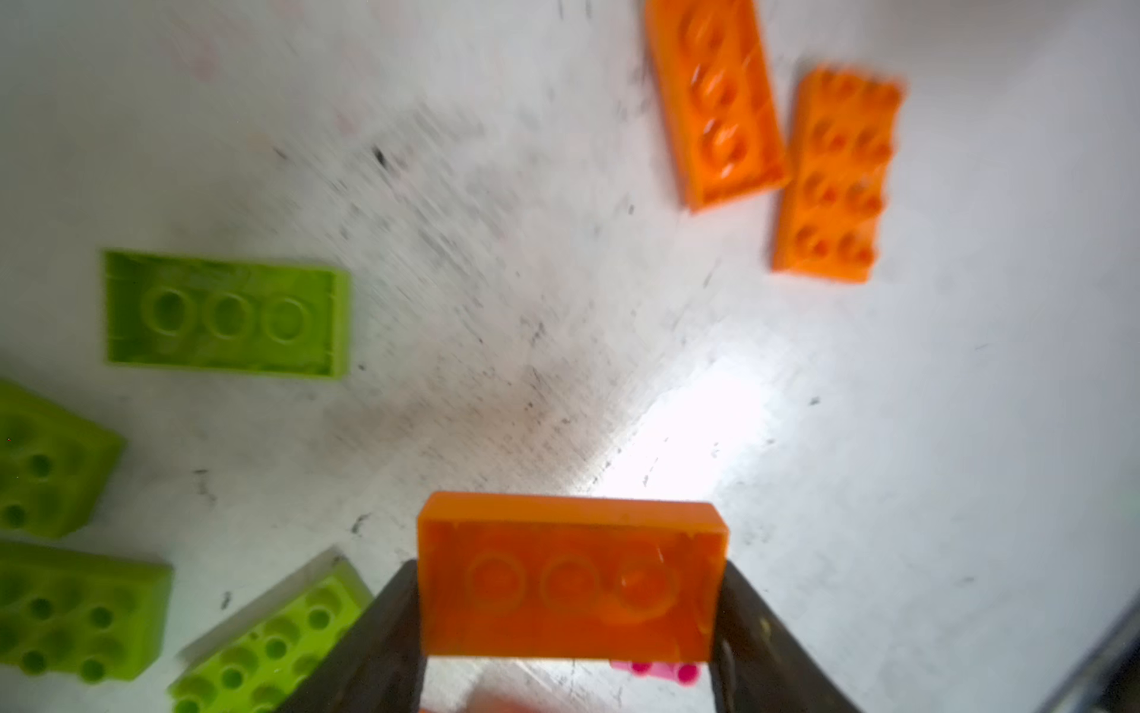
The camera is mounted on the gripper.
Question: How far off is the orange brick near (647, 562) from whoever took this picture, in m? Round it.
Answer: Roughly 0.07 m

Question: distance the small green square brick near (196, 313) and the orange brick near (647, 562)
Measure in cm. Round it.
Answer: Roughly 14 cm

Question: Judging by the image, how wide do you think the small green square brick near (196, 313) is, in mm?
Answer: Roughly 30 mm

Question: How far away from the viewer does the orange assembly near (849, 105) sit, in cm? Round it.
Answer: Roughly 13 cm

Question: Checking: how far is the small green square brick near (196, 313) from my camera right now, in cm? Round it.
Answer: Roughly 12 cm

